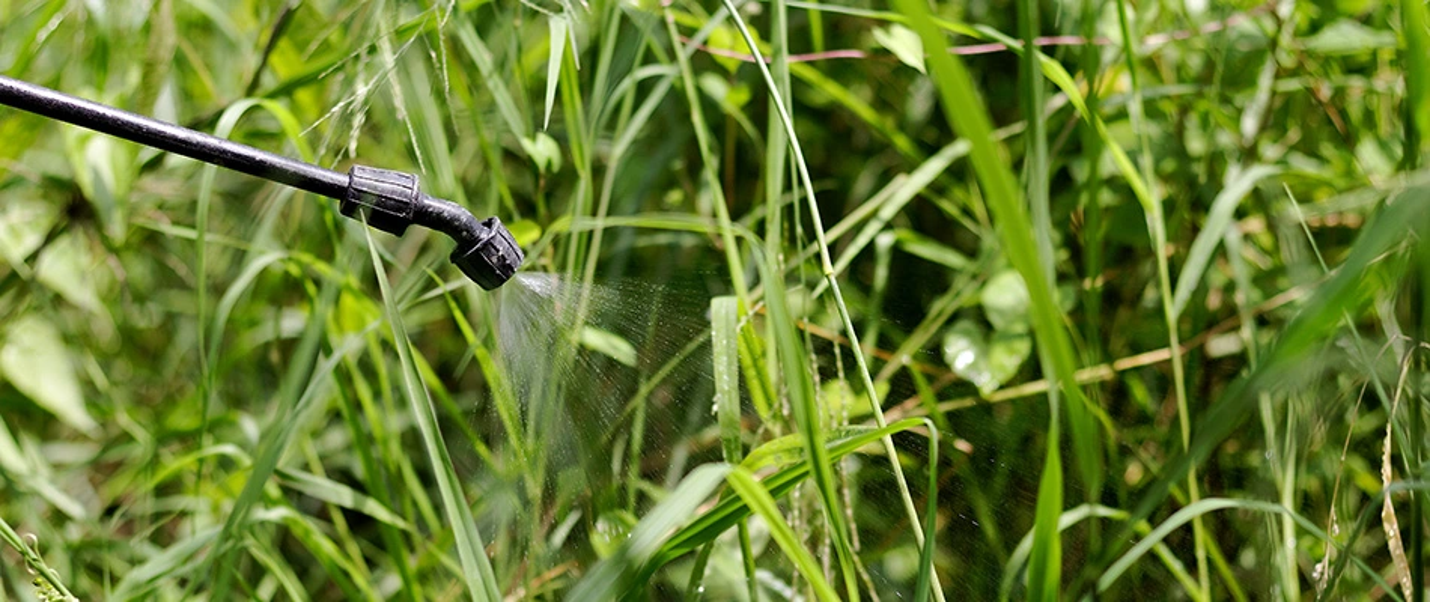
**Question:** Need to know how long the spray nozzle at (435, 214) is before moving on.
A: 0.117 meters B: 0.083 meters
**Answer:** B

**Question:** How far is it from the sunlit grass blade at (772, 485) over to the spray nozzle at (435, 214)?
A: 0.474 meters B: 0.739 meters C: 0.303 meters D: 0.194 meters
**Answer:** D

